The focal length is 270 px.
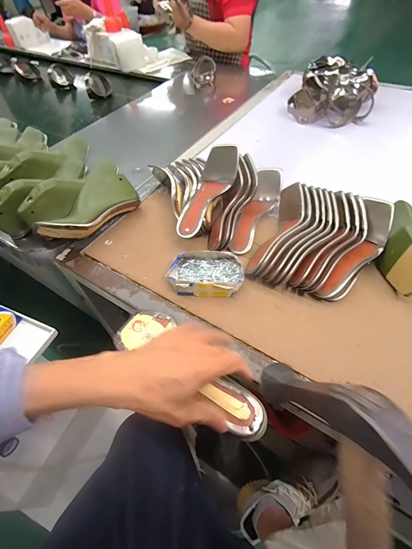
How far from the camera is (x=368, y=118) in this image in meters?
0.84

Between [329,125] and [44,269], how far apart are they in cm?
101.5

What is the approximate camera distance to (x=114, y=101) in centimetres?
123.9

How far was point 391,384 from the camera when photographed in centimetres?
37.2

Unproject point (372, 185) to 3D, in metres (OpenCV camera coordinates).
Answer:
(0.433, -0.231, 0.709)

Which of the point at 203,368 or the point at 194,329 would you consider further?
the point at 194,329

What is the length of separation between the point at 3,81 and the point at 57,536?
6.226ft

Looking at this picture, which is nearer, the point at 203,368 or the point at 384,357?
the point at 203,368

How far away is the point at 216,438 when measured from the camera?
3.053ft

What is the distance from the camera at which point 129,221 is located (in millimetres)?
605

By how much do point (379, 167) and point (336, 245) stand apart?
432mm

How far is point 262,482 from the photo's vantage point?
2.010ft

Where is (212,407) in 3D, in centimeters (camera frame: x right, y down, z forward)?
(0.7, 13.9, 28.5)

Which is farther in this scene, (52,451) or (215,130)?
(215,130)

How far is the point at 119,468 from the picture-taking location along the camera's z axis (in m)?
0.48

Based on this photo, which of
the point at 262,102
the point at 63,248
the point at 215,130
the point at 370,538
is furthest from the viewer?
the point at 262,102

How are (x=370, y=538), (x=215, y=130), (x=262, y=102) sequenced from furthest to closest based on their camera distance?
(x=262, y=102) → (x=215, y=130) → (x=370, y=538)

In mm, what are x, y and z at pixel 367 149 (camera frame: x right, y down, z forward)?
(459, -355, 775)

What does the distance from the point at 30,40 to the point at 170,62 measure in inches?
38.55

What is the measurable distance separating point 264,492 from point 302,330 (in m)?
0.39

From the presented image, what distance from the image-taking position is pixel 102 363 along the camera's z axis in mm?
253

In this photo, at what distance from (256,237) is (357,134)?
1.794 feet

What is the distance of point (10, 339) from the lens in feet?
1.88
